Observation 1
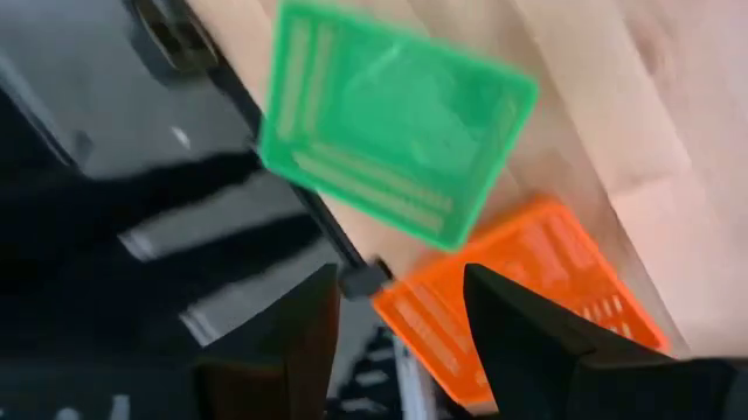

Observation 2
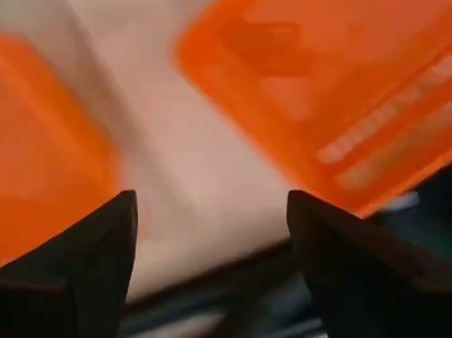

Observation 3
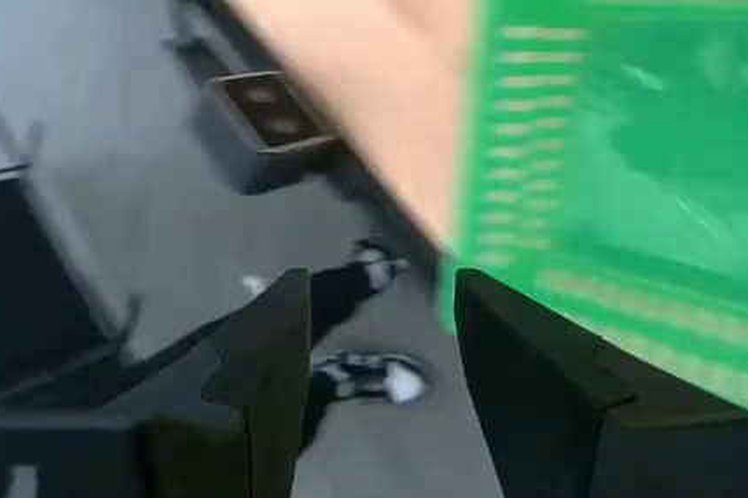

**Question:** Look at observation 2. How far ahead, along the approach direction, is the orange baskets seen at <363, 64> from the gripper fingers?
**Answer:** About 92mm, forward only.

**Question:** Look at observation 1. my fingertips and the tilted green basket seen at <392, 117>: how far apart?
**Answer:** That's about 189mm.

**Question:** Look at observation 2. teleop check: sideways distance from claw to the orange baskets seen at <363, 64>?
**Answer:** Should be 84mm to the right.

